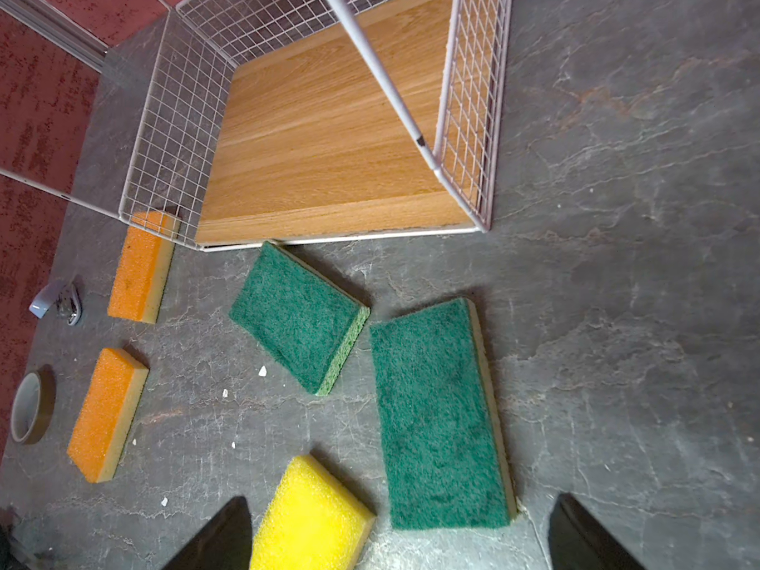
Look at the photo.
- Looking at the gripper camera image, is the dark green sponge at (443,449) wider than 1.6 inches?
- yes
- Find the dark green sponge at (443,449) in the image. Is the yellow floor sponge at (314,532) to the right or left of it?
- left
- Toward the orange sponge at (95,449): must the yellow floor sponge at (314,532) shift left or right in the frame?
- left
